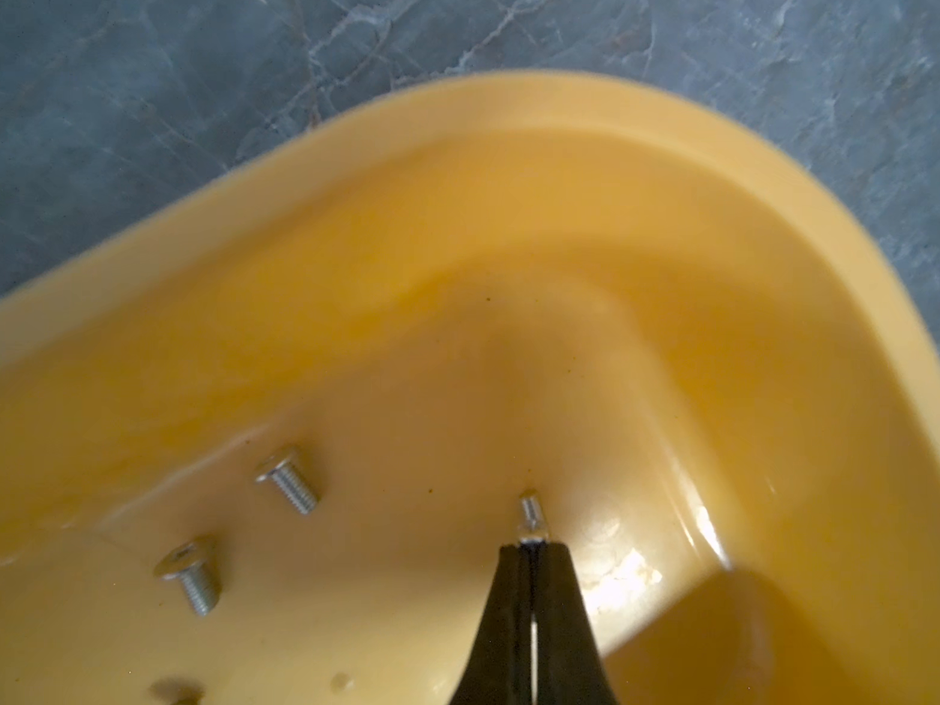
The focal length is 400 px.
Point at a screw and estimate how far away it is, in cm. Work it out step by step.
Location: (185, 566)
Endpoints: (173, 550), (219, 591)
Span in pixels = √((219 - 173)² + (591 - 550)²) = 62 px
Real span ≈ 1.5 cm
Depth = focal length · real span / span in pixels = 400 · 1.5 / 62 = 9.7 cm
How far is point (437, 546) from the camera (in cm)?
10.6
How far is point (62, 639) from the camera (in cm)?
9.9
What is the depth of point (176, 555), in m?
0.100
